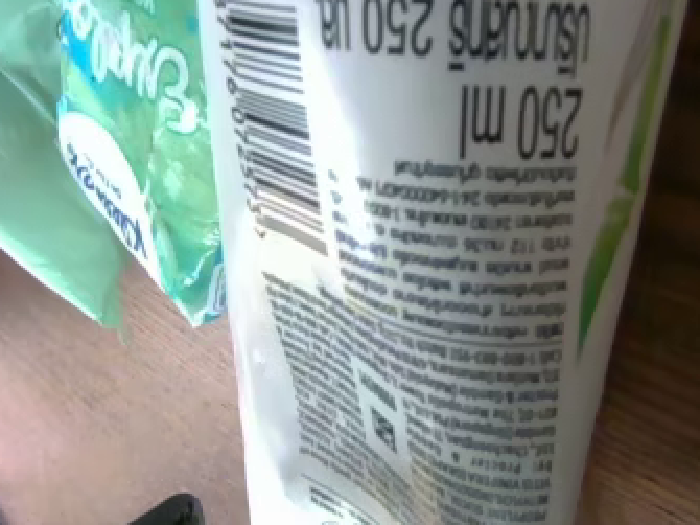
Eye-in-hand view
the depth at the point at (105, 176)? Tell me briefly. The distance from the camera to the point at (105, 176) is 128 millimeters.
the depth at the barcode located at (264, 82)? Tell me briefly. The distance from the camera to the barcode located at (264, 82) is 61 millimeters.
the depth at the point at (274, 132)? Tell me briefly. The distance from the camera to the point at (274, 132) is 62 millimeters.
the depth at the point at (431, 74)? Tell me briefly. The distance from the camera to the point at (431, 74) is 50 millimeters.
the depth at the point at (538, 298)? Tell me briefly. The distance from the camera to the point at (538, 298) is 55 millimeters.
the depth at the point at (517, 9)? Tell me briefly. The distance from the camera to the point at (517, 9) is 48 millimeters.
